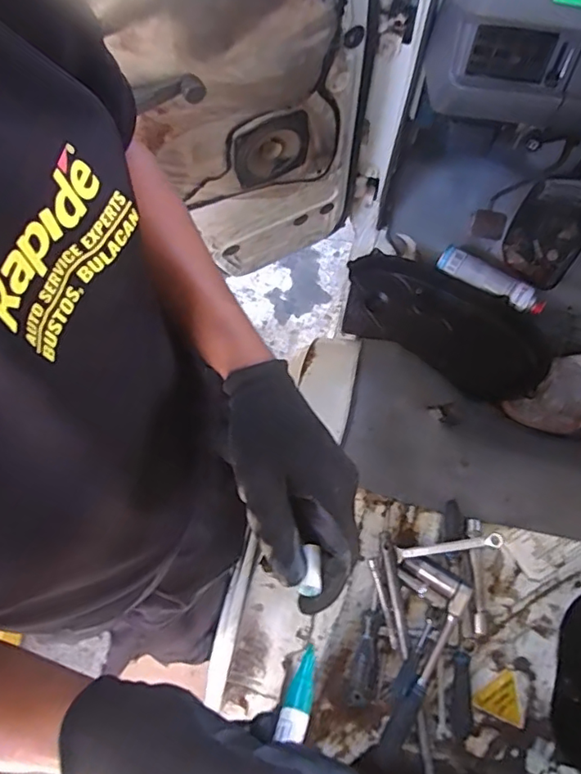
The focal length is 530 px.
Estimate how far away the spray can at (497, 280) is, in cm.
105.6
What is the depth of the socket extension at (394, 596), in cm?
70.5
